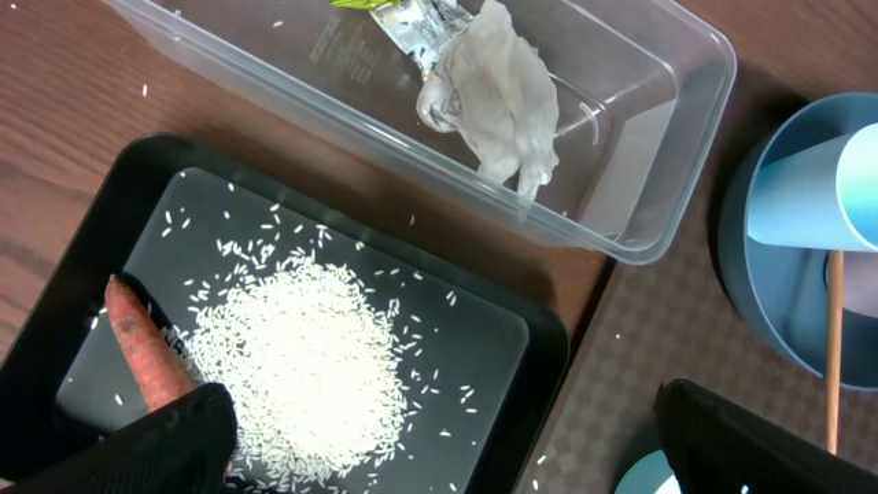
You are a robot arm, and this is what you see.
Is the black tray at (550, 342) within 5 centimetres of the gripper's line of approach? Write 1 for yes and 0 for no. 0
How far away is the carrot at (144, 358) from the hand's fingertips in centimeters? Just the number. 22.0
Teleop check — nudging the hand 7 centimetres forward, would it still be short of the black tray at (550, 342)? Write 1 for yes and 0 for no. 1
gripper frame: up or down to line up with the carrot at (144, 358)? down
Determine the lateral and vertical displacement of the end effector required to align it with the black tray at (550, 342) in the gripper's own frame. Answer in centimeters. 7.1 to the right / 11.0 down
